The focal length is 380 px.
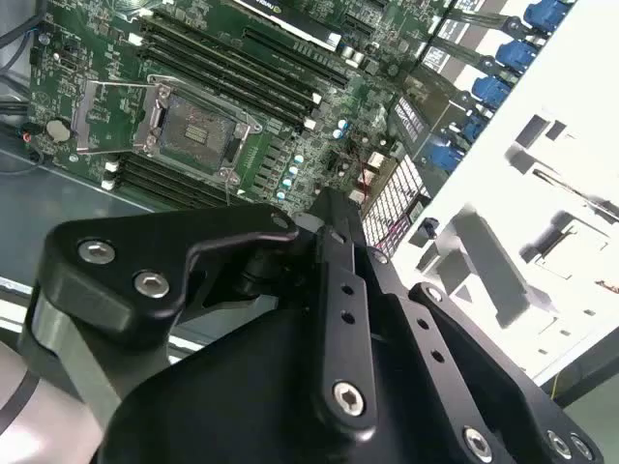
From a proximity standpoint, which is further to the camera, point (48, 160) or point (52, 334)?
point (48, 160)

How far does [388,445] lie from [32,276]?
27.6 cm

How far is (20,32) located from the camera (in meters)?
0.275

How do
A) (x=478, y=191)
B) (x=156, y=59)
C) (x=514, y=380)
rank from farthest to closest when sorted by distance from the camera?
(x=478, y=191) > (x=156, y=59) > (x=514, y=380)

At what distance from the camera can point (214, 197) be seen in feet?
1.235

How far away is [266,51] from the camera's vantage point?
0.306 m

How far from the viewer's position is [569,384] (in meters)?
1.778

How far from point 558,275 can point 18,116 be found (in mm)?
569

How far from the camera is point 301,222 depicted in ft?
0.444

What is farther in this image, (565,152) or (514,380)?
(565,152)

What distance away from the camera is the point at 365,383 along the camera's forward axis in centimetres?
6.9

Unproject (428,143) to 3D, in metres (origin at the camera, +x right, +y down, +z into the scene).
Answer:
(0.072, -0.051, 0.229)

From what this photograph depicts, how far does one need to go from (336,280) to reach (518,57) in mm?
165

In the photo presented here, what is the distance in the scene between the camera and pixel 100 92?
1.074 ft

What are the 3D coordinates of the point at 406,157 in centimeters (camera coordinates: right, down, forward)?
(7.9, -5.8, 30.6)

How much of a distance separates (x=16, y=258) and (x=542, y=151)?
44.0cm

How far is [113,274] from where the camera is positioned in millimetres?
70

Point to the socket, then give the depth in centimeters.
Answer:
[194,130], 34.1 centimeters
